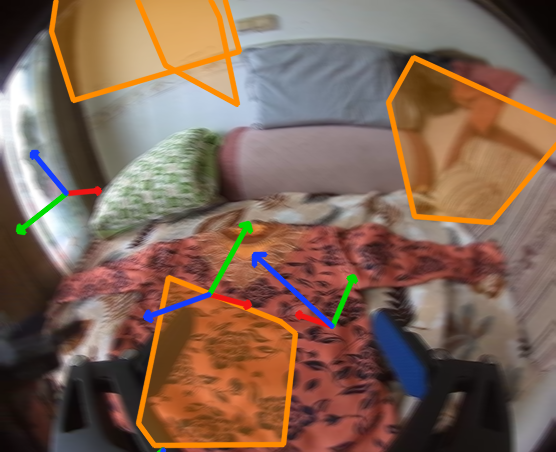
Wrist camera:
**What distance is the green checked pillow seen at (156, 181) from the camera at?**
59.7 cm.

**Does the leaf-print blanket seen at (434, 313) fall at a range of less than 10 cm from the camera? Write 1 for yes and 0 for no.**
0

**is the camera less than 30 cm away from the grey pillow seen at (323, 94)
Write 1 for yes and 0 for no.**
0

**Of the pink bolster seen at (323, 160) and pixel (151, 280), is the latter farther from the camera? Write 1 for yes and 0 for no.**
0

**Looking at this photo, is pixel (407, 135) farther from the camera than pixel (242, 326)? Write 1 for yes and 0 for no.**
1

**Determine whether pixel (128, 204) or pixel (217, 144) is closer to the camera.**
Pixel (128, 204).

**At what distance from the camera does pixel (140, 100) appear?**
73.9 cm.

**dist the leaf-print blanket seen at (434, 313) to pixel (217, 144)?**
89.5 cm.

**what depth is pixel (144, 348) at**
7.0 cm.

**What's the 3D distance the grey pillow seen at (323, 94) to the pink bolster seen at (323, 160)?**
27.7 cm.

